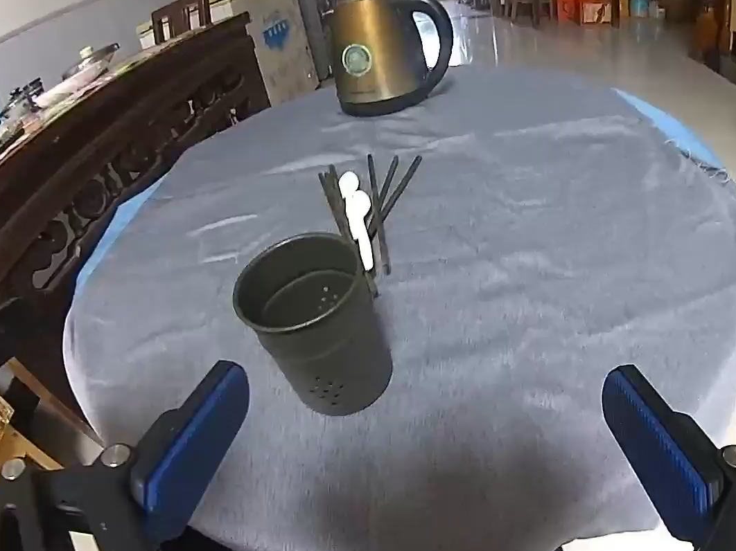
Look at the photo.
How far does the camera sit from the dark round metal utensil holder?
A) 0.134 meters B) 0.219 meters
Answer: B
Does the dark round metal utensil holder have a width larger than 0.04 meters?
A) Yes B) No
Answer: A
